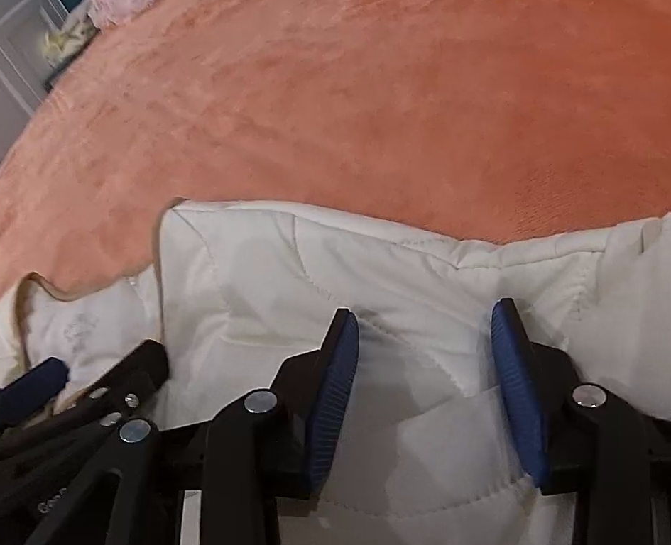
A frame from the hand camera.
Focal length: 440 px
Input: What's the z-distance of point 349,206 from the camera? No need to be exact. Tell me briefly.
Output: 16 centimeters from the camera.
Input: From where this photo was taken, how far away is point 586,242? No need to be exact. Tell me briefly.
Output: 11 centimeters or so.
Input: Order point 486,118 and point 156,64 by distance to the camera: which is closest? Answer in a sentence.
Output: Pretty sure it's point 486,118.
Input: Camera distance of point 385,55? No need to be exact. Answer in a sentence.
Output: The depth is 21 centimeters.
Input: Say the depth of point 647,32. No need to be exact. Answer in a sentence.
Output: I'd say 14 centimeters.
Input: i need the depth for point 444,223
No need to be exact. Tell me briefly.
Output: 14 centimeters from the camera.
